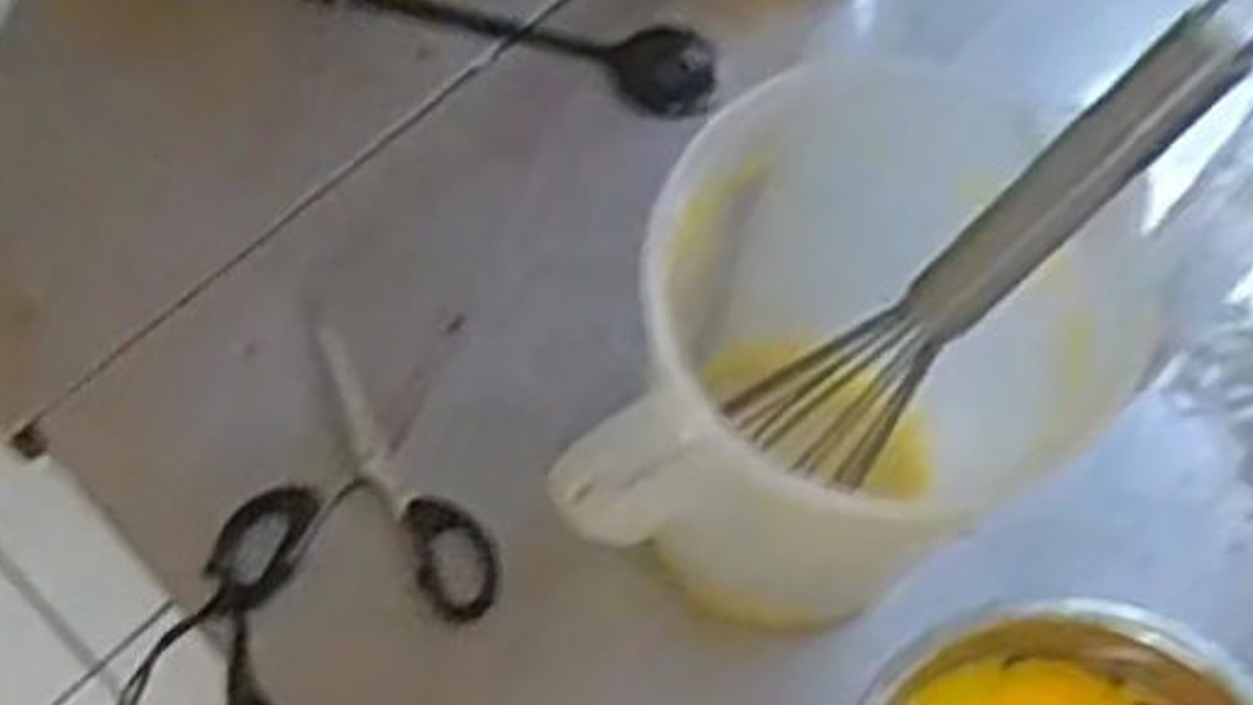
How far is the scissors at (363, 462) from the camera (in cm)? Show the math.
Opposite edges: (312, 319), (476, 620)
True span parallel to the image plane ≈ 14.4 cm
Span in pixels = √((476 − 312)² + (620 − 319)²) = 343 px
Focal length ≈ 1620 px
Depth = focal length × true span / span in pixels = 1620 × 14.4 / 343 = 68.0 cm
